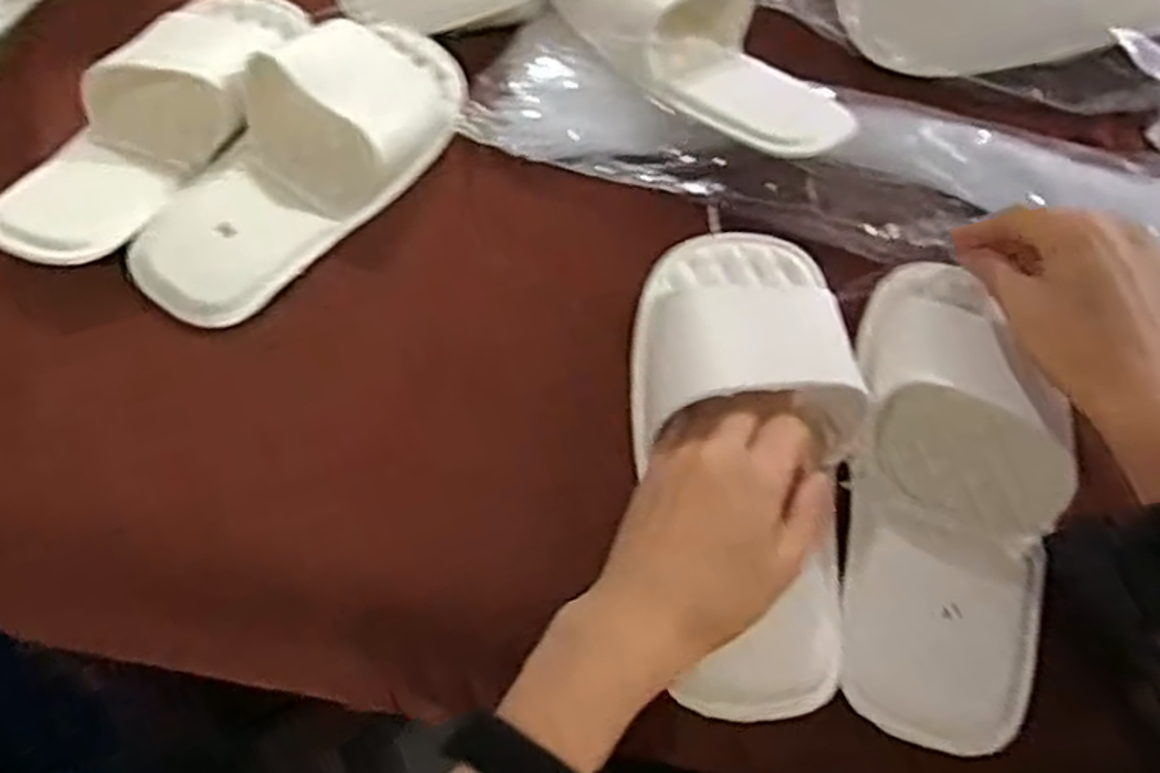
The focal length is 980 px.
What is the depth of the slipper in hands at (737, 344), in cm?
46.0
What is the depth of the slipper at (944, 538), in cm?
46.0
